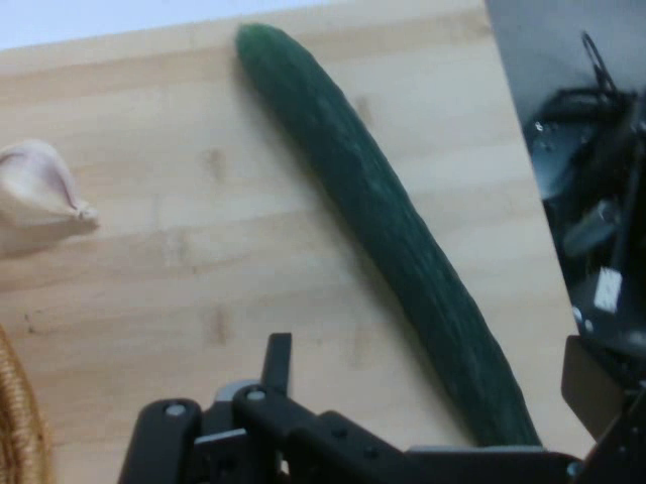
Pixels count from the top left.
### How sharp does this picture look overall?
The picture looks somewhat soft and slightly blurry.

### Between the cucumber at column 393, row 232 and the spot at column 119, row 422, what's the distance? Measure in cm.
17.5

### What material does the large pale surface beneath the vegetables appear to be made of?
Wood

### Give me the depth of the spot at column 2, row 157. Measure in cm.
32.6

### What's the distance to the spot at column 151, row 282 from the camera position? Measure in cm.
34.4

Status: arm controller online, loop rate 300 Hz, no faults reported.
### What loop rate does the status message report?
The reported loop rate is 300 Hz.

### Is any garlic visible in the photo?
Yes, at the left edge.

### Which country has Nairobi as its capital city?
Nairobi is the capital of Kenya.

